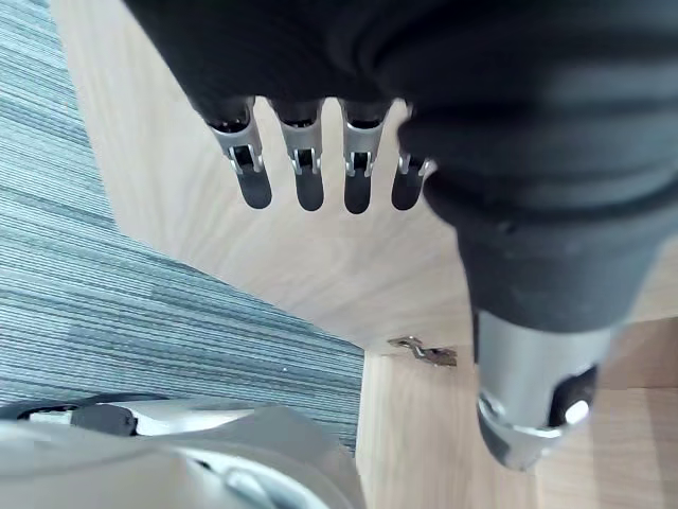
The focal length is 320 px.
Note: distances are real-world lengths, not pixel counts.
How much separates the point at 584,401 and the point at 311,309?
405 mm

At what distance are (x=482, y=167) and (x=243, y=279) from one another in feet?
1.378

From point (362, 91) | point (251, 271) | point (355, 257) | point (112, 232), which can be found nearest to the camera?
point (362, 91)

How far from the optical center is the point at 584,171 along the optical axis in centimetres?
4.1

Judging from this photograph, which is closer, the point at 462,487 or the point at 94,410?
the point at 94,410

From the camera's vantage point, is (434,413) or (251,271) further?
(434,413)

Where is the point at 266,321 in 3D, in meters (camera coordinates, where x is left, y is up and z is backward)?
(0.136, -0.097, -0.534)

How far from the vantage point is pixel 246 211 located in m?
0.279

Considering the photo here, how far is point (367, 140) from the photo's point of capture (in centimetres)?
13.6

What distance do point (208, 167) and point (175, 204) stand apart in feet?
0.297

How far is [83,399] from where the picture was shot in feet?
1.309

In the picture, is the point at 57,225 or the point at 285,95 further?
the point at 57,225

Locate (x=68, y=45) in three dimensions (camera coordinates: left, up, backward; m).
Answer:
(0.160, 0.125, -0.181)

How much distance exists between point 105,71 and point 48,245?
36.5cm

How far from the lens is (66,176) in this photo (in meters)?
0.466

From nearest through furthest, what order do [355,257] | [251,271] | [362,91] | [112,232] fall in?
[362,91]
[355,257]
[251,271]
[112,232]

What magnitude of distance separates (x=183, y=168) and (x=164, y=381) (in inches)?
12.98

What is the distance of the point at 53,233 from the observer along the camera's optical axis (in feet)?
1.436

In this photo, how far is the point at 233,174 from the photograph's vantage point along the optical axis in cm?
23.8

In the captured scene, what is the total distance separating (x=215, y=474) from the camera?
0.408 ft

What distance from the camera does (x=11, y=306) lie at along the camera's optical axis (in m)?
0.393

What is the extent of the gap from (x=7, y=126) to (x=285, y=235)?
1.587ft

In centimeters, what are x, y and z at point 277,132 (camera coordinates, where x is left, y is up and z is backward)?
(4.2, 7.8, -19.1)
